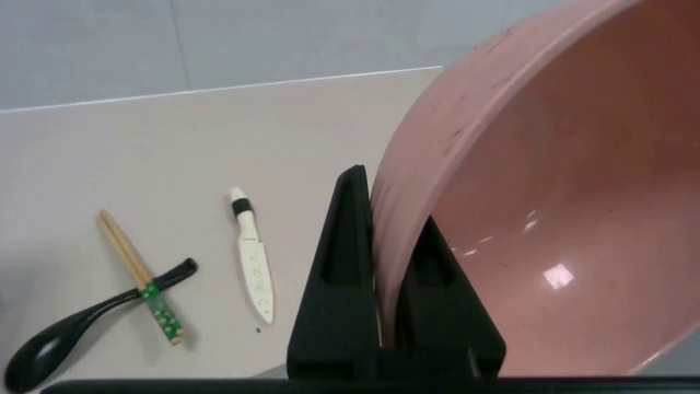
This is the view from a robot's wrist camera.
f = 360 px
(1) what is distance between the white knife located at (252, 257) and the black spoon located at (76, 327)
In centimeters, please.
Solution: The 3D distance between the white knife located at (252, 257) and the black spoon located at (76, 327) comes to 16.5 cm.
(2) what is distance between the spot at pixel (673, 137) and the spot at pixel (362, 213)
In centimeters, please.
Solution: The 3D distance between the spot at pixel (673, 137) and the spot at pixel (362, 213) comes to 12.0 cm.
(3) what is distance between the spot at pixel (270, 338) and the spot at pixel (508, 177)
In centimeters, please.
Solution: The 3D distance between the spot at pixel (270, 338) and the spot at pixel (508, 177) comes to 27.2 cm.
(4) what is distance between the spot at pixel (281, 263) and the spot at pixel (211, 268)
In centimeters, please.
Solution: The 3D distance between the spot at pixel (281, 263) and the spot at pixel (211, 268) comes to 7.6 cm.
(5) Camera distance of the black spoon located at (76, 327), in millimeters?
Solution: The black spoon located at (76, 327) has a depth from the camera of 303 mm.
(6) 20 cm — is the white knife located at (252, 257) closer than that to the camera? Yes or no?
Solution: No.
